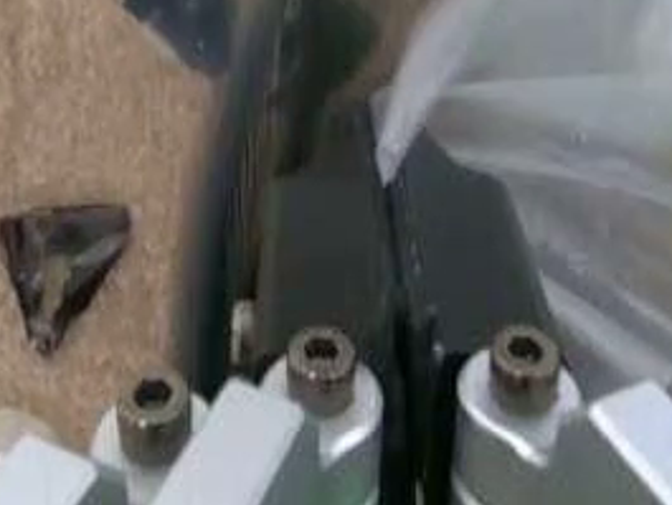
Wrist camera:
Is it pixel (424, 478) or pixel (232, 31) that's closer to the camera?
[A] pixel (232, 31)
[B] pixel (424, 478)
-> [B]
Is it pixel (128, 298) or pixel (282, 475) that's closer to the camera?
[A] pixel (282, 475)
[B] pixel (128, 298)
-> [A]
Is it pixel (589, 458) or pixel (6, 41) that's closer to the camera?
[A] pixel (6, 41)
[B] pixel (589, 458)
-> [B]
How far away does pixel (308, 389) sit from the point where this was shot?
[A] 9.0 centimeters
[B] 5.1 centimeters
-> [A]
